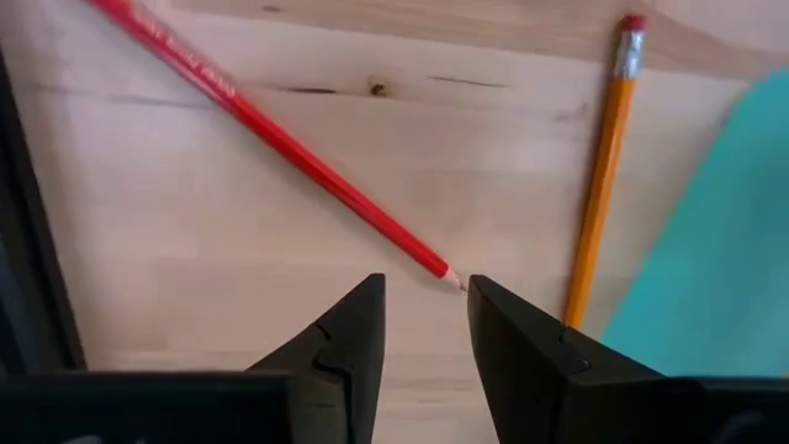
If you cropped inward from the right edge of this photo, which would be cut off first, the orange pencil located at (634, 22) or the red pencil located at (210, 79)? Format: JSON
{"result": "the orange pencil"}
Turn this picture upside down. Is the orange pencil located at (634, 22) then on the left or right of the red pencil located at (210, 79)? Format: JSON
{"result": "left"}
